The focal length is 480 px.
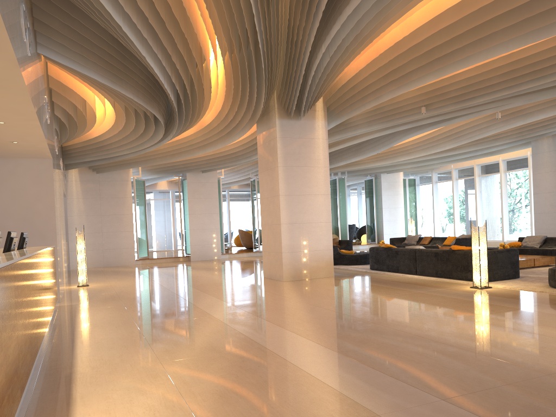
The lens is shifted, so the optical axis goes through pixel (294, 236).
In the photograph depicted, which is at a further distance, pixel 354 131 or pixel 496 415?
pixel 354 131

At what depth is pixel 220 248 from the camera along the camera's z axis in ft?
64.6

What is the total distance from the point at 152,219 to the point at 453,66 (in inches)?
832

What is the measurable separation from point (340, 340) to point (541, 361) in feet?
6.02

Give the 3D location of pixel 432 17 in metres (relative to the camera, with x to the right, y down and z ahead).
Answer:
(1.87, -2.96, 6.53)

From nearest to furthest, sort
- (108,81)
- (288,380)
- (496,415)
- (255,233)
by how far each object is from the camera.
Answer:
(496,415) < (288,380) < (108,81) < (255,233)

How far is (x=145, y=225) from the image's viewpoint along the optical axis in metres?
19.6

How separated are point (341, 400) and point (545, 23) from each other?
18.2ft

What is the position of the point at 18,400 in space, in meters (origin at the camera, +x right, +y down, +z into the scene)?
(-1.67, 0.99, 2.90)

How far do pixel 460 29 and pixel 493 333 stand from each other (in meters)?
4.24

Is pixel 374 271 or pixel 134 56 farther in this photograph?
pixel 374 271

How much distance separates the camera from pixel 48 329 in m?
6.22

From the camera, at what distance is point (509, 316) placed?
5.72 metres

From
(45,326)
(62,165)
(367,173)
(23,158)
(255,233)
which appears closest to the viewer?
(45,326)

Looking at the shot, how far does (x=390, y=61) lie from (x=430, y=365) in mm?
5882

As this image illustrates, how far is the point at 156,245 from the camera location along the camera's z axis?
2612 centimetres

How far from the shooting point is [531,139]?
14.8 metres

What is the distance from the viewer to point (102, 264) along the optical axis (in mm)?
18146

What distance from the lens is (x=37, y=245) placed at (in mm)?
8548

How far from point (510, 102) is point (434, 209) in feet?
44.8

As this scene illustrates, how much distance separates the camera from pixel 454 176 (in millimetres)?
21946

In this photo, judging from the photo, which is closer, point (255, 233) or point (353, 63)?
point (353, 63)

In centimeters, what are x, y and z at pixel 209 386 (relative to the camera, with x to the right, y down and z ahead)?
(-64, 113, 363)
